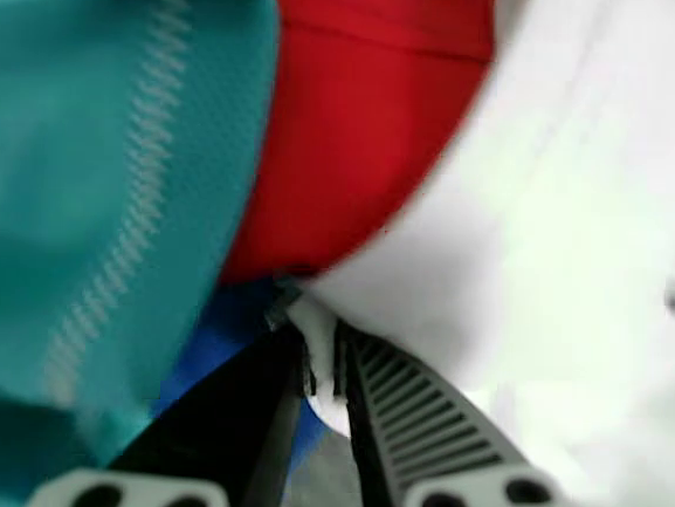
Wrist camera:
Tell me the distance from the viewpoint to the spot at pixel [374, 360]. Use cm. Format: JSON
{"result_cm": 11}
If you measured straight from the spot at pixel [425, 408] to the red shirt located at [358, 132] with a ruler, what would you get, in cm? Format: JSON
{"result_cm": 6}
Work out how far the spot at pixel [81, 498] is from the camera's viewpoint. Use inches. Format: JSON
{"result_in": 3}
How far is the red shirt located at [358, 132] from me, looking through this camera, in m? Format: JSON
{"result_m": 0.11}
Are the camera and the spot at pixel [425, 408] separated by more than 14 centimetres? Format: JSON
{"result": false}
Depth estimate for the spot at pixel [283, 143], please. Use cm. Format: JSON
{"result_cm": 11}
